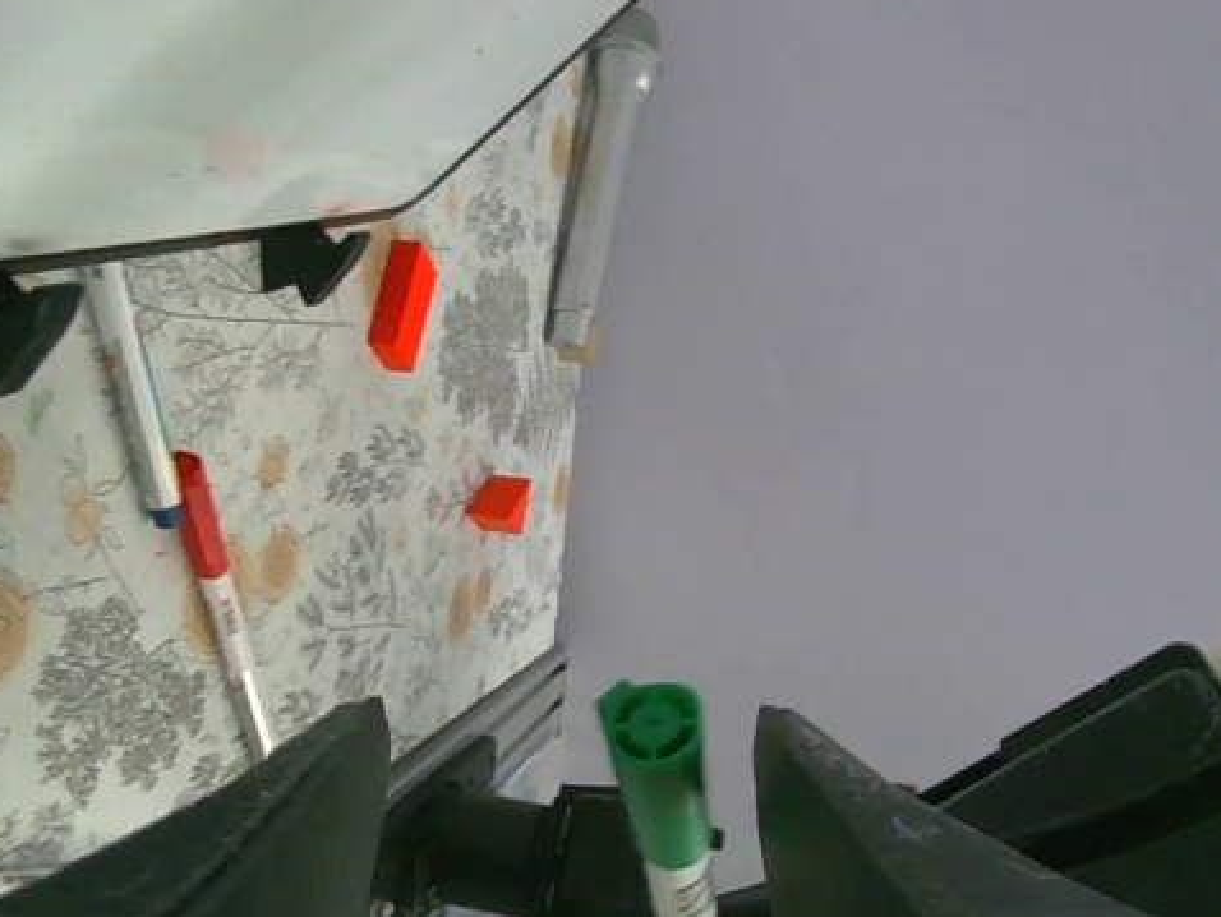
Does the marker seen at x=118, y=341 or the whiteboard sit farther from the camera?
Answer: The marker
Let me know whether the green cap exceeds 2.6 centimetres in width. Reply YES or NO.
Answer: NO
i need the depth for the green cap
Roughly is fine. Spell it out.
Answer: Fourteen centimetres
